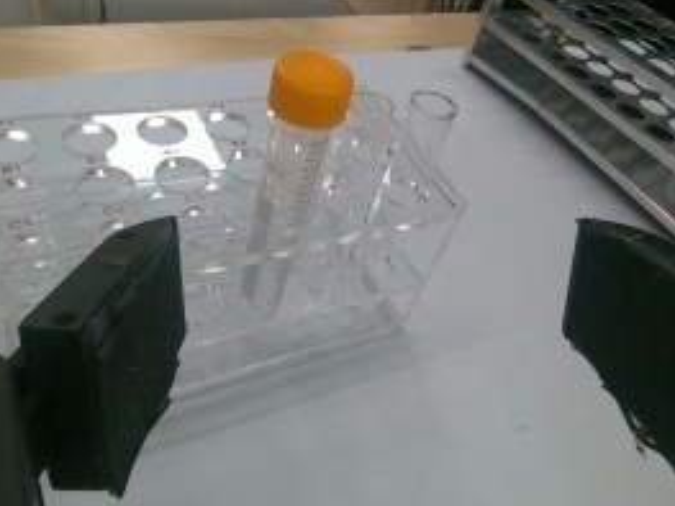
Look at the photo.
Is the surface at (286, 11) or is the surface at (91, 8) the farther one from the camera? the surface at (286, 11)
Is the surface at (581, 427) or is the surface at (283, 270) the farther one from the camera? the surface at (581, 427)
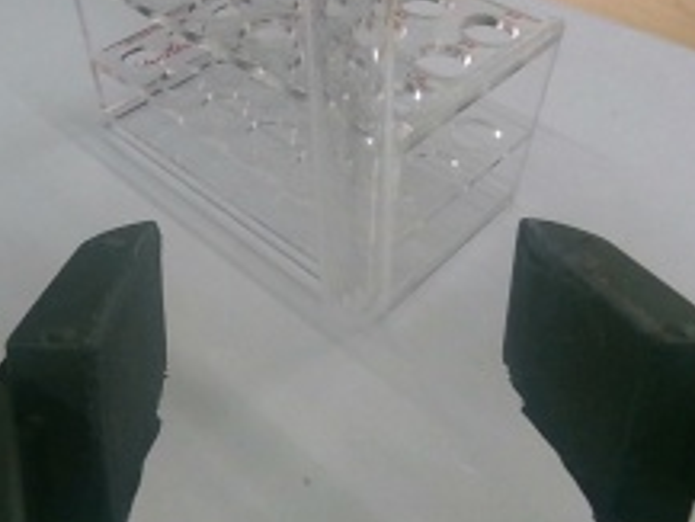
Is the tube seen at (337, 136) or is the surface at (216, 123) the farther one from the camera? the surface at (216, 123)
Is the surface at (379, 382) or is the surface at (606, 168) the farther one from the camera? the surface at (606, 168)
